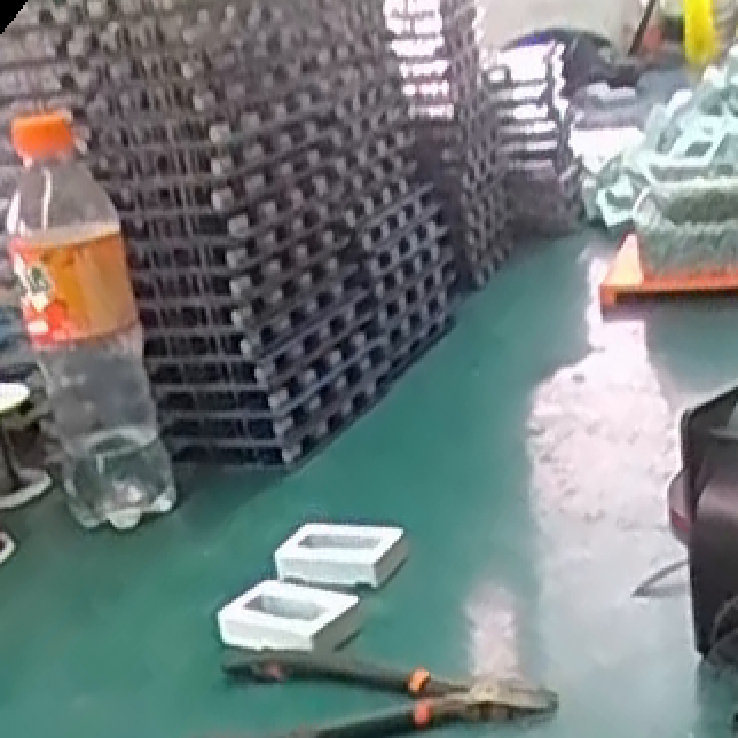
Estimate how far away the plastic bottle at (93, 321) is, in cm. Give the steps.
Edge pixels: (37, 113), (129, 529)
Real span ~ 25.3 cm
Span in the image = sqrt((129 - 37)**2 + (529 - 113)**2) = 426 px
Focal length ~ 1420 px
Depth = focal length * real span / span in the image = 1420 * 25.3 / 426 = 84.3 cm
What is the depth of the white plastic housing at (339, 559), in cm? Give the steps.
Edge pixels: (274, 552), (404, 559)
Real span ~ 7.1 cm
Span in the image = sqrt((404 - 274)**2 + (559 - 552)**2) = 130 px
Depth = focal length * real span / span in the image = 1420 * 7.1 / 130 = 77.6 cm
